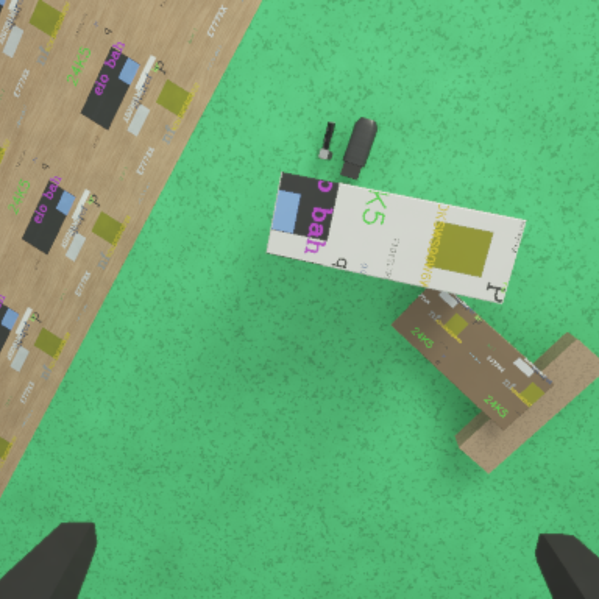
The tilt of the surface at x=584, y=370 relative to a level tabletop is 0°.
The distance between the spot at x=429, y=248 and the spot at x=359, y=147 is 14 centimeters.
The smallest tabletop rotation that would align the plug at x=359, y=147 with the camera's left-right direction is 71°.
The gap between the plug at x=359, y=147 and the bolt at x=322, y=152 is 1 centimeter.
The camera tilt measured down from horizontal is 77°.
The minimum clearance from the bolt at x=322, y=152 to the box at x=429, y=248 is 2 centimeters.
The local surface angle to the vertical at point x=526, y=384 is 79°.
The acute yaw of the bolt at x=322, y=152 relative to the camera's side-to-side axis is 77°.
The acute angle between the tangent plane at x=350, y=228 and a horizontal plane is 0°.
